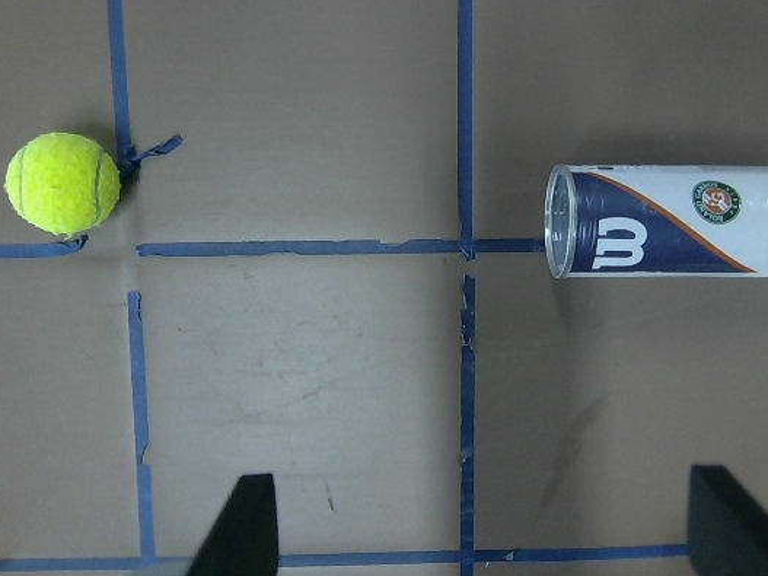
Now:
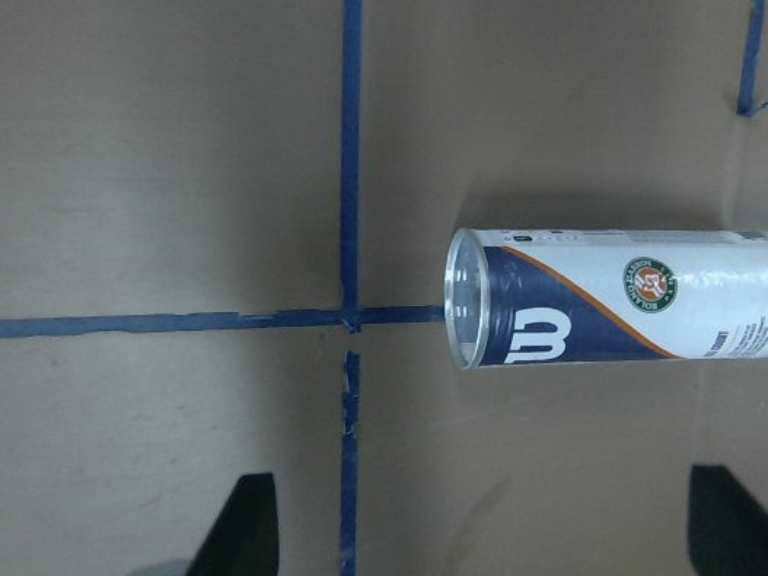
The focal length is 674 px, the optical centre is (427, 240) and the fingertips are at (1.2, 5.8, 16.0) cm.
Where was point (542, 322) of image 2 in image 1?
[622, 229]
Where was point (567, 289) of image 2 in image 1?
[642, 203]
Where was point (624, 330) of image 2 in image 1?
[694, 238]
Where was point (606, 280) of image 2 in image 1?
[677, 197]
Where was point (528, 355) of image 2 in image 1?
[611, 260]
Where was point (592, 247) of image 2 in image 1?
[665, 173]
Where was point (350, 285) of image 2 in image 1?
[466, 219]
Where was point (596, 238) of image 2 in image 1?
[670, 168]
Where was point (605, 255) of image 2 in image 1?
[676, 178]
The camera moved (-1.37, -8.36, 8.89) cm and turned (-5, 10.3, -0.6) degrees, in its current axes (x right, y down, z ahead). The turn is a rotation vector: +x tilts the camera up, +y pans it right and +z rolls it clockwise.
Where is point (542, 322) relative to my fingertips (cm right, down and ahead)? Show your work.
Same point in image 1: (622, 229)
Lens distortion: small
With the camera's turn undone = (622, 229) rotated by (5, -10.3, 0.6) degrees = (497, 173)
Parallax in y = 173 - 322 = -149 px
Pixels from centre = 173 - 240 = -67 px
Depth = (focal length · move down - pixels from centre · move ahead) / parallax = (674 · (-8.36) - (-67) · 8.89) / (-149) = (-5634.64 - (-595.63)) / (-149) = -5039.01 / (-149) = 33.8 cm
Right of the camera = (x - centre x) · depth / focal length = (542 - 427) · 33.8 / 674 = 5.8 cm
Down from the camera = (y - centre y) · depth / focal length = (322 - 240) · 33.8 / 674 = 4.1 cm
From the fingertips = (right, down, depth) - fingertips = (5.8, 4.1, 33.8) - (1.2, 5.8, 16.0) = (4.6, -1.7, 17.8) cm
Is that point where the fingertips would close? no
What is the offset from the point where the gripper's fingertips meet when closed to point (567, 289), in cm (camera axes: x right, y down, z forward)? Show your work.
Same point in image 1: (642, 203)
Lens distortion: small
With the camera's turn undone = (642, 203) rotated by (5, -10.3, 0.6) degrees = (516, 148)
Parallax in y = 148 - 289 = -141 px
Pixels from centre = 148 - 240 = -92 px
Depth = (focal length · move down - pixels from centre · move ahead) / parallax = (674 · (-8.36) - (-92) · 8.89) / (-141) = (-5634.64 - (-817.88)) / (-141) = -4816.76 / (-141) = 34.2 cm
Right of the camera = (x - centre x) · depth / focal length = (567 - 427) · 34.2 / 674 = 7.1 cm
Down from the camera = (y - centre y) · depth / focal length = (289 - 240) · 34.2 / 674 = 2.5 cm
From the fingertips = (right, down, depth) - fingertips = (7.1, 2.5, 34.2) - (1.2, 5.8, 16.0) = (5.9, -3.3, 18.2) cm
Is that point where the fingertips would close? no
